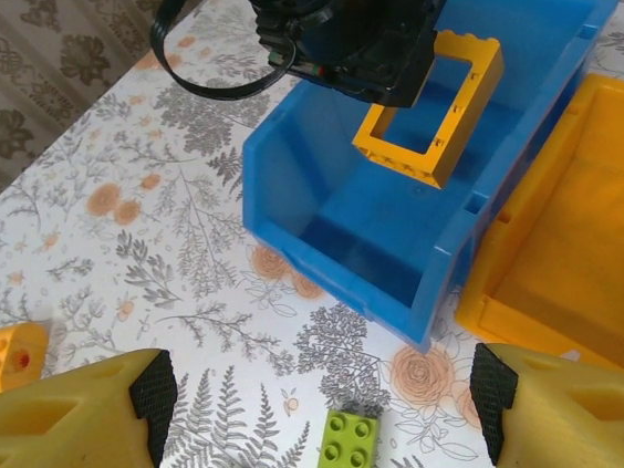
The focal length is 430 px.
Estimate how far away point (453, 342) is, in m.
0.29
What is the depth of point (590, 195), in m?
0.32
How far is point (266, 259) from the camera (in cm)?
36.5
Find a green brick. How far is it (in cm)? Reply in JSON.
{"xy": [347, 439], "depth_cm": 26.2}
